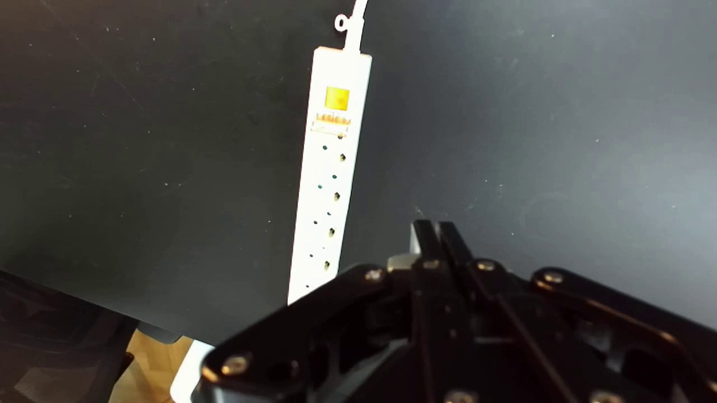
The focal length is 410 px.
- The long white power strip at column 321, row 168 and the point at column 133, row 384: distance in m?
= 1.763
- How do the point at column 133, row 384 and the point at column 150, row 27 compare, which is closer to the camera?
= point at column 150, row 27
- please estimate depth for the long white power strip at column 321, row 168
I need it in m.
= 0.410
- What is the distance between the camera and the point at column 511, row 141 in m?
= 0.414
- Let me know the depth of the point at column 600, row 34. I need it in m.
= 0.368
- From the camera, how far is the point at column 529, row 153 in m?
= 0.417
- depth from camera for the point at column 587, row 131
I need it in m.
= 0.404
